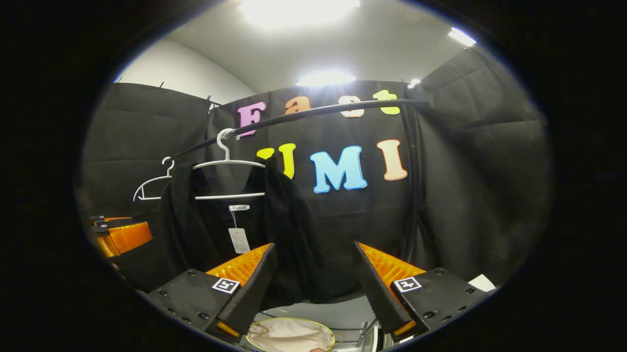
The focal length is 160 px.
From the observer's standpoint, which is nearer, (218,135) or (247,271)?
(247,271)

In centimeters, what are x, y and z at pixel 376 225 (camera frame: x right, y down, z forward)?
(38.4, 32.6, 89.0)

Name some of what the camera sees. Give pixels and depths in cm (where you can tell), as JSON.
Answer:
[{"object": "garment", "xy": [283, 230], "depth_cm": 37.8}, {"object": "empty white hanger", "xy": [149, 186]}, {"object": "pale hamper", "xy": [289, 335]}]

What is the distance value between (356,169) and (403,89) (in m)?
0.941

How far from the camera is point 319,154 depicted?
3.263 ft

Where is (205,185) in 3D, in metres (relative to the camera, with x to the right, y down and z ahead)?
(-0.268, 0.015, 0.318)

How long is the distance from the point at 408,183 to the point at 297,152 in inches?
30.15

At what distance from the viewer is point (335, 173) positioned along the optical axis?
960 mm

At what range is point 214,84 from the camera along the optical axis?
164.5cm

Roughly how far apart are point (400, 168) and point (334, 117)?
0.594 m

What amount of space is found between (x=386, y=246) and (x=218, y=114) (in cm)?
181.8

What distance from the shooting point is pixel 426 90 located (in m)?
0.719

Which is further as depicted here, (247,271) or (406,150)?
(406,150)

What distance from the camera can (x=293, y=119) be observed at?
0.975 feet

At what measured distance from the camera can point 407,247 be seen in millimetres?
848

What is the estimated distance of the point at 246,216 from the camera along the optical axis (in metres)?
0.370

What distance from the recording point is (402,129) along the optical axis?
903 mm

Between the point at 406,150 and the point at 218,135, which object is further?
the point at 406,150
